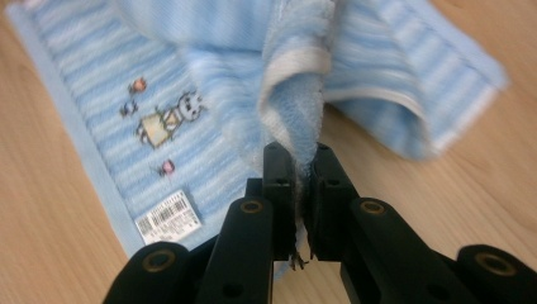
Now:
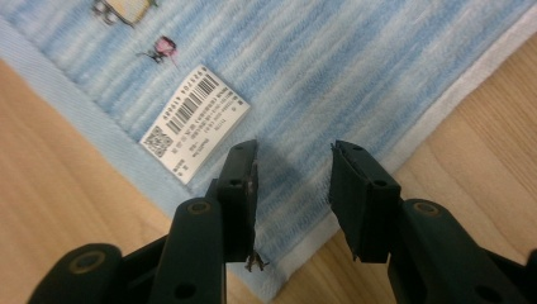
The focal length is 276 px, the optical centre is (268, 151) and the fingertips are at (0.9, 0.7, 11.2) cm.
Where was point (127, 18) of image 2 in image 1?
[152, 142]
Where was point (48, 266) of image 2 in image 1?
out of view
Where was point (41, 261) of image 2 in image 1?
out of view
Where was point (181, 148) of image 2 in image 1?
[156, 235]
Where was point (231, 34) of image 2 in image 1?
[205, 171]
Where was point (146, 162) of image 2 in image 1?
[134, 236]
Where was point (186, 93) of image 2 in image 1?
[167, 205]
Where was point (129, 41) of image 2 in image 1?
[149, 156]
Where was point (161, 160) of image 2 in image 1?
[143, 237]
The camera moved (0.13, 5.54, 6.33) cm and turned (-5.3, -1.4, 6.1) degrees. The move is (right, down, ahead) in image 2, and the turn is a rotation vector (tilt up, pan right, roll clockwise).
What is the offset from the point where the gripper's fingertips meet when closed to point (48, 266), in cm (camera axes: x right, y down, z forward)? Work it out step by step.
In image 1: out of view, so can't triangulate
Estimated depth ≈ 11.8 cm
Right of the camera = (x - centre x) * depth / focal length = (48 - 268) * 11.8 / 276 = -9.4 cm
Down from the camera = (y - centre y) * depth / focal length = (266 - 151) * 11.8 / 276 = 4.9 cm
Offset = (right, down, depth) - fingertips = (-9.4, 4.9, 11.8) - (0.9, 0.7, 11.2) = (-10.3, 4.2, 0.6) cm
Between the fingers? no
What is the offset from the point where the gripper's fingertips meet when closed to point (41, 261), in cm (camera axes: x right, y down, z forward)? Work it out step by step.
In image 1: out of view, so can't triangulate
Estimated depth ≈ 11.8 cm
Right of the camera = (x - centre x) * depth / focal length = (41 - 268) * 11.8 / 276 = -9.7 cm
Down from the camera = (y - centre y) * depth / focal length = (261 - 151) * 11.8 / 276 = 4.7 cm
Offset = (right, down, depth) - fingertips = (-9.7, 4.7, 11.8) - (0.9, 0.7, 11.2) = (-10.6, 4.0, 0.6) cm
Between the fingers? no
